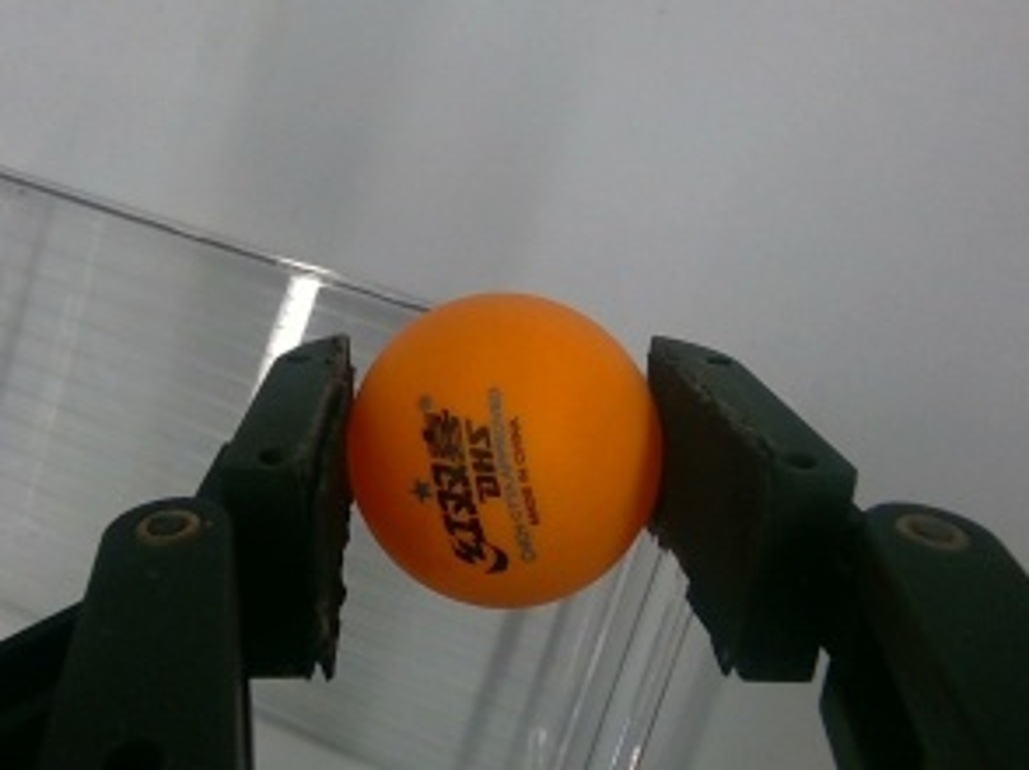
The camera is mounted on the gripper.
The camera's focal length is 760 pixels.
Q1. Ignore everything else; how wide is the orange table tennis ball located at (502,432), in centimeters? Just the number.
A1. 3.3

